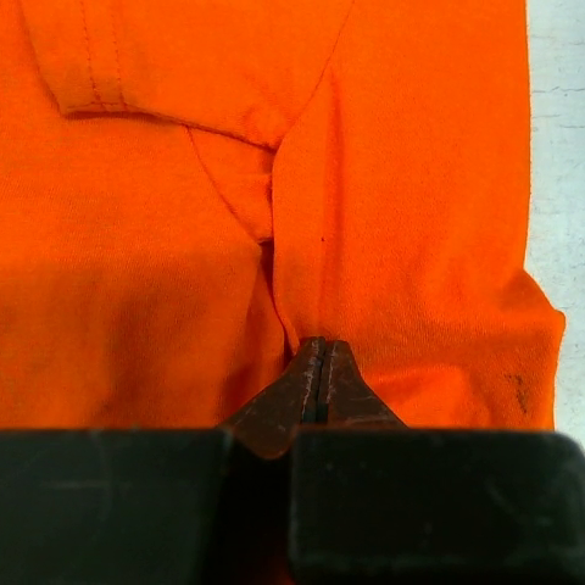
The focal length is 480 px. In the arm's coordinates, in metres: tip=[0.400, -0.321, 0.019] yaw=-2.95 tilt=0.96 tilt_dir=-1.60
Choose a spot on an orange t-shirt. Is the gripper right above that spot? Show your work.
Orange t-shirt: at (210, 183)
Spot straight below the gripper: (327, 350)
Error right in the picture ~ -0.036 m
Error up in the picture ~ 0.050 m
Picture right, in the arm's axes = (cos(yaw), sin(yaw)) = (cos(-2.95), sin(-2.95)) = (-0.982, -0.190)
Picture up, in the arm's axes = (-sin(yaw), cos(yaw)) = (0.190, -0.982)
Move = error right * picture right + error up * picture up = -0.036 * (-0.982, -0.190) + 0.050 * (0.190, -0.982) = (0.045, -0.042) m
New position = tip + move = (0.400, -0.321) + (0.045, -0.042) = (0.445, -0.363) m
Length of the move = sqrt(0.045**2 + (-0.042)**2) = 0.062 m
Lined up (within 0.02 m)? 0.062 >= 0.02, so no
